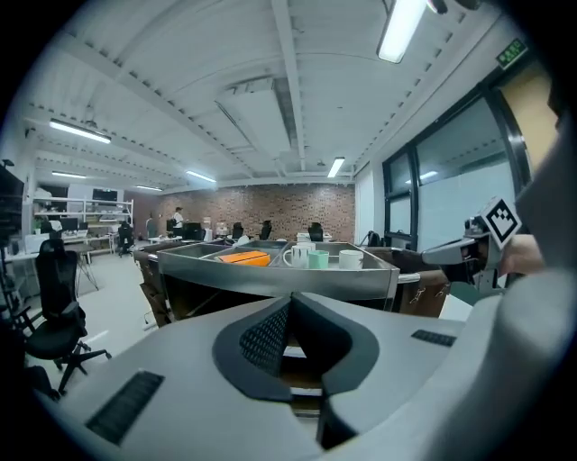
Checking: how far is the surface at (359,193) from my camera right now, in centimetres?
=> 376.2 centimetres.
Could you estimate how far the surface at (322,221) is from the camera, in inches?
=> 169.4 inches.
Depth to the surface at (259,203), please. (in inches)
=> 178.3 inches.
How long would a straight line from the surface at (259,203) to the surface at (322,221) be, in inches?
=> 86.3 inches.
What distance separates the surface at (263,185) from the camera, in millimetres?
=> 4491 millimetres.
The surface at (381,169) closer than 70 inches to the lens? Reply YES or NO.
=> NO.
